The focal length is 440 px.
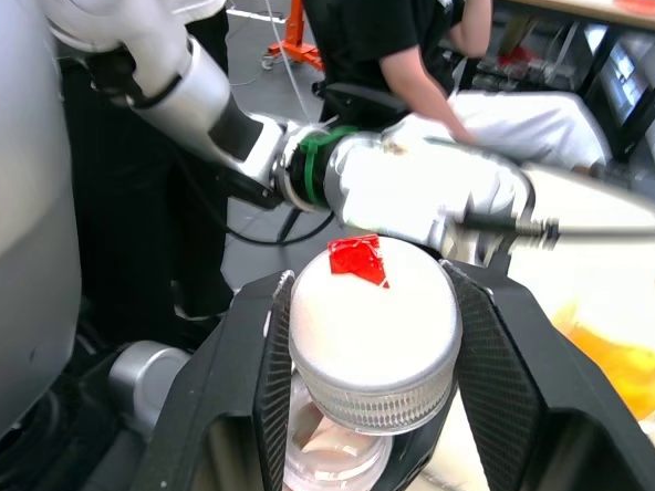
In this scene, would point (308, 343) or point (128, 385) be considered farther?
point (128, 385)

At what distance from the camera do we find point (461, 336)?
0.288 ft

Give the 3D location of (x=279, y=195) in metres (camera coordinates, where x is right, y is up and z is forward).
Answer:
(-0.038, 0.040, 0.345)

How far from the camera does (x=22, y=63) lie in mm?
185

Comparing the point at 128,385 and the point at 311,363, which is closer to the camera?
the point at 311,363

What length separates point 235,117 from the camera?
12.82 inches

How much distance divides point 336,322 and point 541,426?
0.123 feet

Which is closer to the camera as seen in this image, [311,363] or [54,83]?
[311,363]

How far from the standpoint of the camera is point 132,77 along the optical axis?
10.29 inches

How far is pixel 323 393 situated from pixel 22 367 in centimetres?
23.3

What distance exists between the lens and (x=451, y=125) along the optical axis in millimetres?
1078

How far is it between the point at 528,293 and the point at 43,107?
0.22 meters

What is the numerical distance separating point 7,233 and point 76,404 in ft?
0.83

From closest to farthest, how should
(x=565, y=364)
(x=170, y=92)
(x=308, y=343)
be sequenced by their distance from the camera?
(x=565, y=364), (x=308, y=343), (x=170, y=92)

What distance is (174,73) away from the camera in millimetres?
273

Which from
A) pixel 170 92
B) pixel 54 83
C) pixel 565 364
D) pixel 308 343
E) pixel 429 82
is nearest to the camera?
pixel 565 364

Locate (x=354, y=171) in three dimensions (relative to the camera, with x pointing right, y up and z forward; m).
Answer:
(0.017, 0.047, 0.274)

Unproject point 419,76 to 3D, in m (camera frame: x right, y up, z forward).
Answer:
(0.217, 0.398, 1.020)

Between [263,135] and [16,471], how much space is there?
12.64 inches

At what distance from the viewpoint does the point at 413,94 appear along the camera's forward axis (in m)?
1.03

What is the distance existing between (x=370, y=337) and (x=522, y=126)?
4.450 ft

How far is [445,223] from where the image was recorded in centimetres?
21.3

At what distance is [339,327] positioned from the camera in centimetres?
8.2
